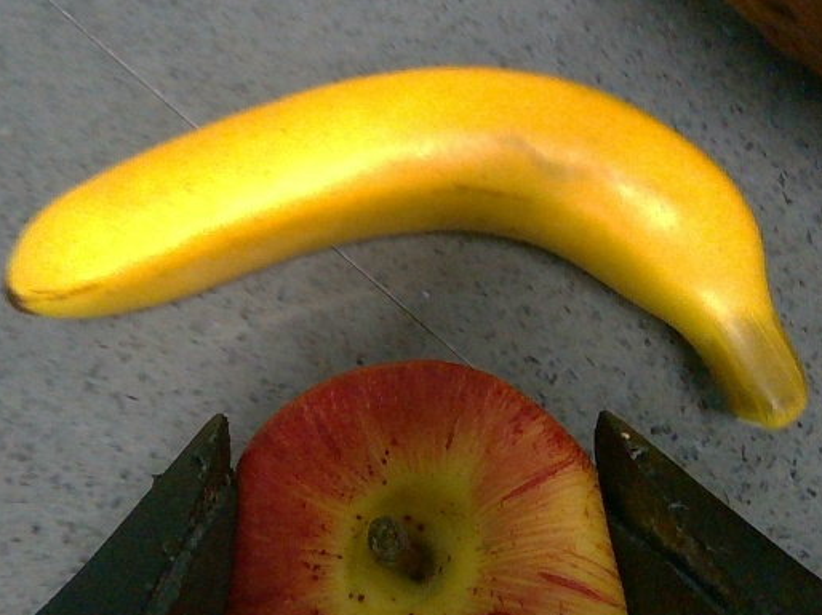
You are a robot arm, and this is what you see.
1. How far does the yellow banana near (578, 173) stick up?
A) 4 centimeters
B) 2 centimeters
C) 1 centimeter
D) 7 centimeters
A) 4 centimeters
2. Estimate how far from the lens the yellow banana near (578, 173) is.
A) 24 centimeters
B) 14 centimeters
B) 14 centimeters
